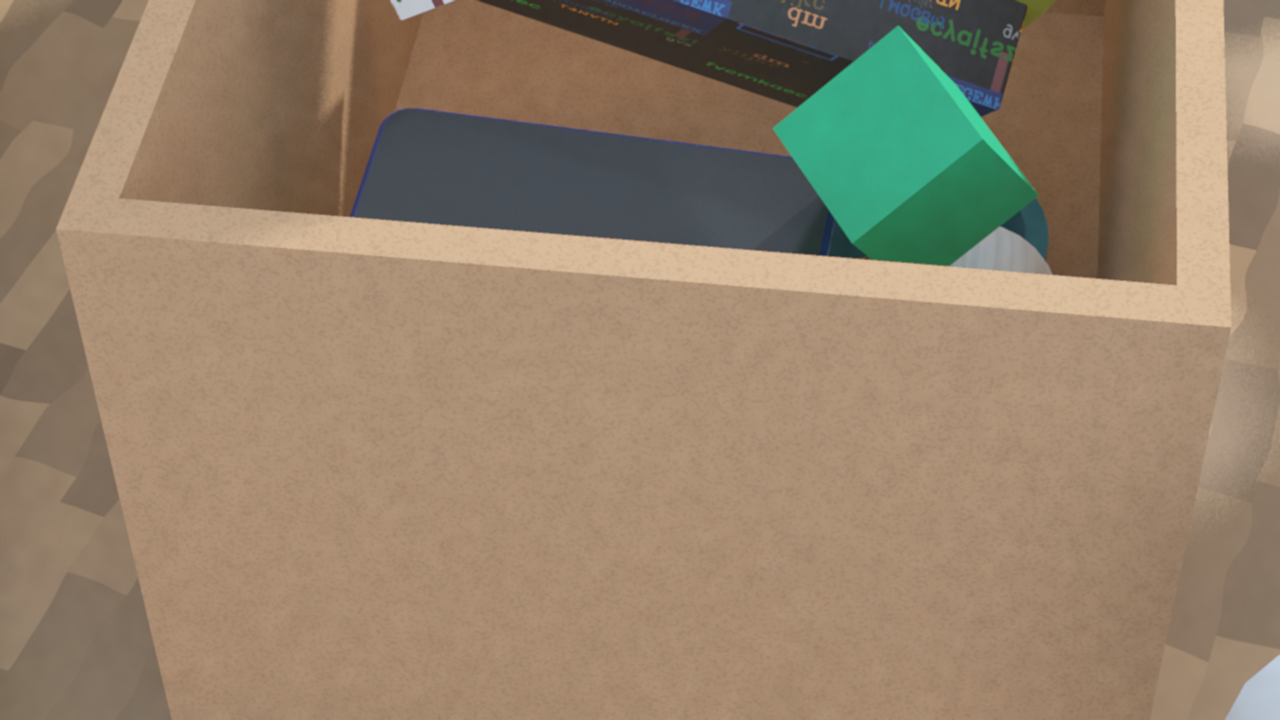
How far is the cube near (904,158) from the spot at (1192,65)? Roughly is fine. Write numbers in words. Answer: eighty-two millimetres
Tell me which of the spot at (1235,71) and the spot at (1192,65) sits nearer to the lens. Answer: the spot at (1192,65)
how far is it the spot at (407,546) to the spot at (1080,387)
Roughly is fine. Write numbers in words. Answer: two hundred three millimetres
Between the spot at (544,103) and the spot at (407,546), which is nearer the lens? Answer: the spot at (407,546)
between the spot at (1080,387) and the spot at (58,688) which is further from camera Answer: the spot at (58,688)
